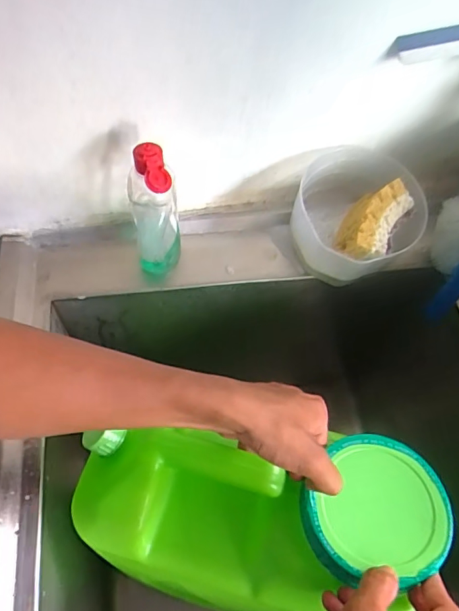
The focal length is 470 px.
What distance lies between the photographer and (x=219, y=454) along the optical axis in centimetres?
40.0

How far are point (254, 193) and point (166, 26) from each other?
0.254 meters

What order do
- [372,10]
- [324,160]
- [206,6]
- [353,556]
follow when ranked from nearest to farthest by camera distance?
[206,6] → [353,556] → [372,10] → [324,160]

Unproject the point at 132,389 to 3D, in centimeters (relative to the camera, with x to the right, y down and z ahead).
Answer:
(-6.6, 5.7, 31.7)

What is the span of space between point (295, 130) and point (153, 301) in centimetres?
25.2

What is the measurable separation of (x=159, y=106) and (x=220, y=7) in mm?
140

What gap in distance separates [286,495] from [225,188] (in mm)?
361

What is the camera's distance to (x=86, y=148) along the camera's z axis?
0.463m

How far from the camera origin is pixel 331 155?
54.2 cm

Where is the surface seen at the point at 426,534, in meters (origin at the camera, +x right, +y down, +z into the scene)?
(0.156, 0.182, 0.368)

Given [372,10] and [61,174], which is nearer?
[372,10]

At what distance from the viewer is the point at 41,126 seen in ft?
1.462

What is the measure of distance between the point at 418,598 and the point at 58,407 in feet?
1.017

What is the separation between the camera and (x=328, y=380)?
0.940 meters

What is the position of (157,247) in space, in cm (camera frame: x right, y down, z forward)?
(-7.8, -6.3, 50.5)

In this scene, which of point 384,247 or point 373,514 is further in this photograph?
point 384,247

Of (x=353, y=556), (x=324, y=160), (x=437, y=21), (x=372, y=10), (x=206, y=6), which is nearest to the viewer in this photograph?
(x=206, y=6)

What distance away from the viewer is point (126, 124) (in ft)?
1.465

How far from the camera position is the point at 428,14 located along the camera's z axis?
0.428m

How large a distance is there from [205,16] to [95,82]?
0.420ft

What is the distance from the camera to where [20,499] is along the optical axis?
1.314ft

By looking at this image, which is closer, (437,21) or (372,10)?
(372,10)

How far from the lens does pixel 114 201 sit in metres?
0.530
